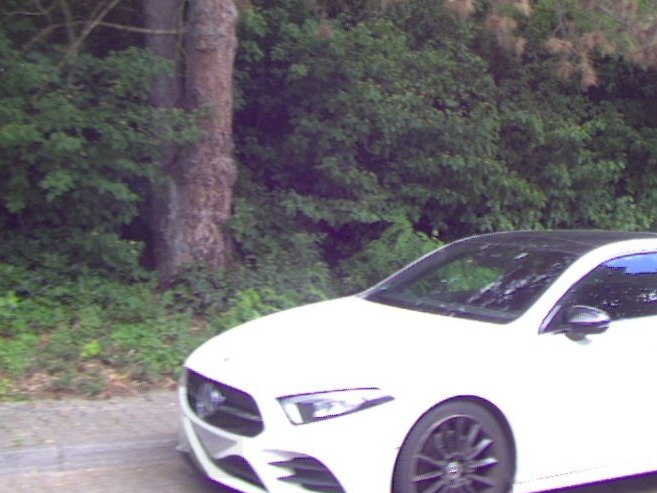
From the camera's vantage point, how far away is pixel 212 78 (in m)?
9.14

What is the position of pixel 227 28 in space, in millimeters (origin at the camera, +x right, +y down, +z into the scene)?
(-961, -1992, 9371)

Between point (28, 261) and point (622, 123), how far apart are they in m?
7.09

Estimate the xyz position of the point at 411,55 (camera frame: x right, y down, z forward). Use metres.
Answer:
(0.90, -1.98, 10.61)

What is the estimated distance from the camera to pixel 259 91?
10.5 metres

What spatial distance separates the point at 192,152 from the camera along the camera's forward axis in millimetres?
9186

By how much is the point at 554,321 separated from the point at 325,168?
4966 mm

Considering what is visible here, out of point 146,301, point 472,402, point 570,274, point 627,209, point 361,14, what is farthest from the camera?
point 627,209

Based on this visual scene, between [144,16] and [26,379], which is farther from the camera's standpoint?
[144,16]

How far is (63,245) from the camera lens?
29.4 feet

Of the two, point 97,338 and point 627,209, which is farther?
point 627,209

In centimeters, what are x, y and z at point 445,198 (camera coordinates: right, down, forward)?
(128, -51, 1073)

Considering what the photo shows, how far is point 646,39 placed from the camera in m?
8.16

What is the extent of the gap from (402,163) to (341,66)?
4.25 ft

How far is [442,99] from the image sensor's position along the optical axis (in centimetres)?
1111

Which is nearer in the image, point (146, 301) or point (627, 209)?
point (146, 301)

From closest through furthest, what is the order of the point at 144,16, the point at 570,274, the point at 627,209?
the point at 570,274 → the point at 144,16 → the point at 627,209

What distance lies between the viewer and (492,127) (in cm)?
1182

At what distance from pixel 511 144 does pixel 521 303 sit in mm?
6792

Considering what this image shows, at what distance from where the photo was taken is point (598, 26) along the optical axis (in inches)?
395

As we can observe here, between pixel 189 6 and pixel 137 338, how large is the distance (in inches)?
122

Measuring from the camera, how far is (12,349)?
23.4 ft

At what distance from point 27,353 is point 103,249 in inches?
64.5
